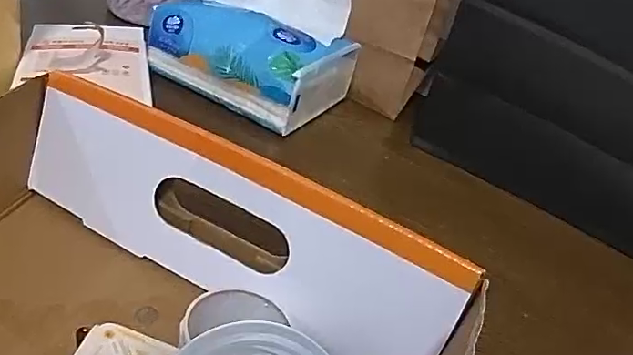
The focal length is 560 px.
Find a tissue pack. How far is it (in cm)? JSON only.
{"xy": [251, 64], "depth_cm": 36.4}
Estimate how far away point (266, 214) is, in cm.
22.9
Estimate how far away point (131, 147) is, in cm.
24.5
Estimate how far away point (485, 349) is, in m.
0.265
